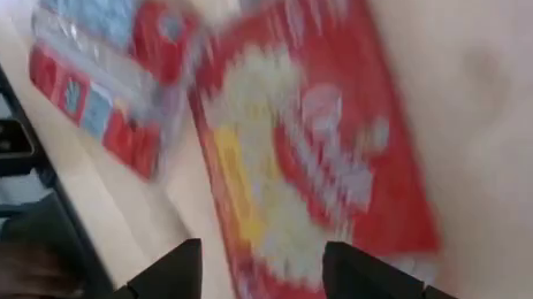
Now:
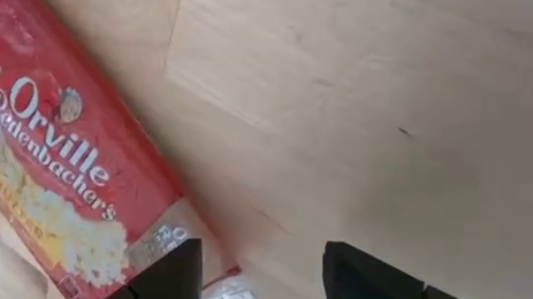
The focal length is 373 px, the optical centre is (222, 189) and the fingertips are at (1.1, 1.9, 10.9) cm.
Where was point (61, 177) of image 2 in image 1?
[314, 181]
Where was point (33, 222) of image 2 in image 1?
[247, 200]
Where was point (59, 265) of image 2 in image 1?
[248, 244]
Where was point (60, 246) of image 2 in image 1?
[262, 230]
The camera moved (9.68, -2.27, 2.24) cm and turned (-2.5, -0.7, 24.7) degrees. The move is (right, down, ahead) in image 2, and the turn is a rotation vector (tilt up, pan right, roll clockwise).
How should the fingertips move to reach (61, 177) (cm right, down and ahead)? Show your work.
In image 1: (314, 181)
Lens distortion: small
With the camera's turn undone = (314, 181) rotated by (2.5, 0.7, -24.7) degrees = (304, 126)
Disparity in x = 304 - 61 = 243 px
Pixels from centre = 304 - 222 = 82 px
Depth = (focal length * move right - pixels from centre * move ahead) / disparity = (373 * 9.68 - 82 * 2.24) / 243 = (3610.64 - 183.68) / 243 = 3426.96 / 243 = 14.1 cm
Right of the camera = (x - centre x) * depth / focal length = (61 - 222) * 14.1 / 373 = -6.1 cm
Down from the camera = (y - centre y) * depth / focal length = (177 - 189) * 14.1 / 373 = -0.5 cm
Offset = (right, down, depth) - fingertips = (-6.1, -0.5, 14.1) - (1.1, 1.9, 10.9) = (-7.2, -2.4, 3.2) cm
Between the fingers? no
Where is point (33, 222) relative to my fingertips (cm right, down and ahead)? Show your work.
In image 1: (247, 200)
Lens distortion: small
With the camera's turn undone = (247, 200) rotated by (2.5, 0.7, -24.7) degrees = (250, 172)
Disparity in x = 250 - 33 = 217 px
Pixels from centre = 250 - 222 = 28 px
Depth = (focal length * move right - pixels from centre * move ahead) / disparity = (373 * 9.68 - 28 * 2.24) / 217 = (3610.64 - 62.72) / 217 = 3547.92 / 217 = 16.3 cm
Right of the camera = (x - centre x) * depth / focal length = (33 - 222) * 16.3 / 373 = -8.3 cm
Down from the camera = (y - centre y) * depth / focal length = (222 - 189) * 16.3 / 373 = 1.4 cm
Offset = (right, down, depth) - fingertips = (-8.3, 1.4, 16.3) - (1.1, 1.9, 10.9) = (-9.4, -0.5, 5.4) cm
Between the fingers? no
